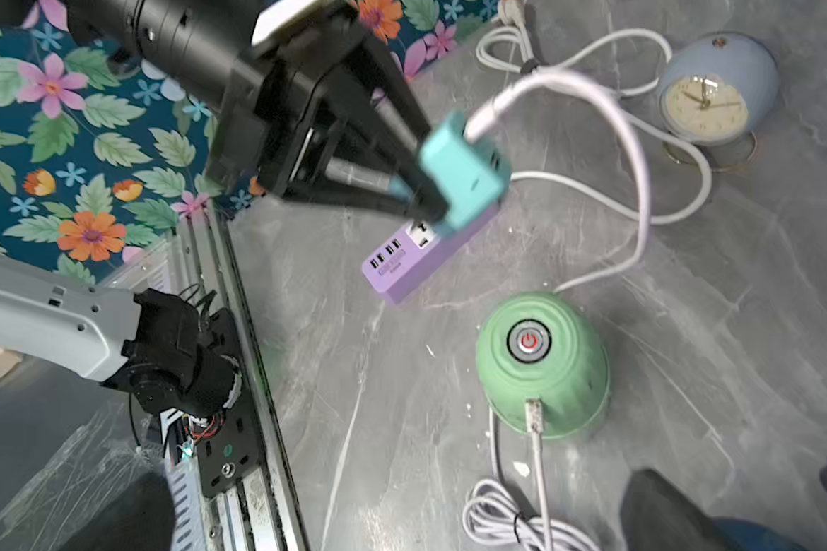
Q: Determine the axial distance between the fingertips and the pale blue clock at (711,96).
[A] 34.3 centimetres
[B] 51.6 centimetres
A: A
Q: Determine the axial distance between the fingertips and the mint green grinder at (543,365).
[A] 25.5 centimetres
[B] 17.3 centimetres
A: B
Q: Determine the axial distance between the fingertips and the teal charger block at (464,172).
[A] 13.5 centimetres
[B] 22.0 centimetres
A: A
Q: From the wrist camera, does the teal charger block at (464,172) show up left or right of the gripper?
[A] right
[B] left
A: A
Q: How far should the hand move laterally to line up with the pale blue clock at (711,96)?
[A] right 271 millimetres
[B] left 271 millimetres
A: A
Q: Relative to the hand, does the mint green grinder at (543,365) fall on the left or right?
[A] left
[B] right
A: B
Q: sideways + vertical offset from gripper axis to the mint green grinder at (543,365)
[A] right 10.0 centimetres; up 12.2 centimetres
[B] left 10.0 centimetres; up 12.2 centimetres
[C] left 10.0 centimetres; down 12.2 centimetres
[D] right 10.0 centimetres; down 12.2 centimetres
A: D
